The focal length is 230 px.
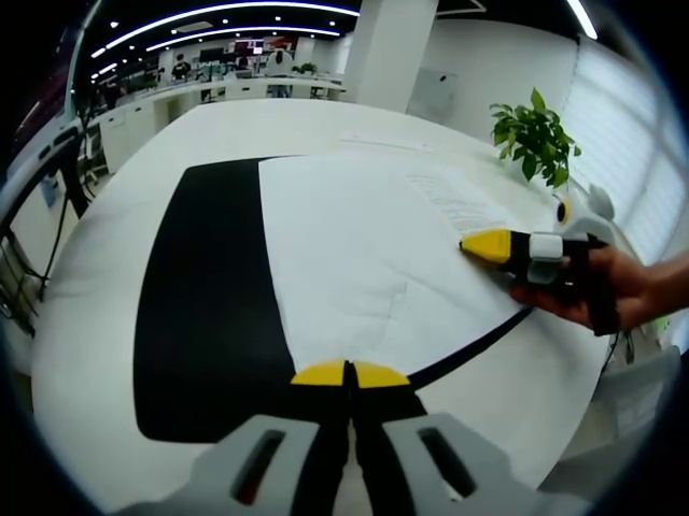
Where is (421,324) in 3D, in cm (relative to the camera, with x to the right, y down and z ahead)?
(5.1, 4.6, 14.6)

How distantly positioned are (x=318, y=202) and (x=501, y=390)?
239mm

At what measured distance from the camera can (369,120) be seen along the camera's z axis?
1.973ft

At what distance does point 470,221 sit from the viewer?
10.12 inches

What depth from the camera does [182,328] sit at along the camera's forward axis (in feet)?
0.371

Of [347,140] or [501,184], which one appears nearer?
[347,140]

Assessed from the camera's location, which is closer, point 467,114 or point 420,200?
point 420,200

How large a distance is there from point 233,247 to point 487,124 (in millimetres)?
2924

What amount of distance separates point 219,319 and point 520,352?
241 mm

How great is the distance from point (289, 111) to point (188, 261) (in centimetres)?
59.8

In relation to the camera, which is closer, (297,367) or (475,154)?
(297,367)

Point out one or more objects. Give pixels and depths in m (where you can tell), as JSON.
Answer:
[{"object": "blank page", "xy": [367, 258], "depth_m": 0.182}, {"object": "potted plant", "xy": [534, 134]}, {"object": "black cover", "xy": [206, 291], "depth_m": 0.136}]

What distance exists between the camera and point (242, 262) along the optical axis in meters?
0.159

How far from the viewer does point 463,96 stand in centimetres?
205.4

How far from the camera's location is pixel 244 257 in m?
0.163

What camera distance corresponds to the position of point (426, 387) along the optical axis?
0.393ft

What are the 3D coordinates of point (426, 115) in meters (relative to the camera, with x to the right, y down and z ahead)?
(1.174, -2.105, 2.721)

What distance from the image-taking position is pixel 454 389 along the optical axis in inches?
4.73
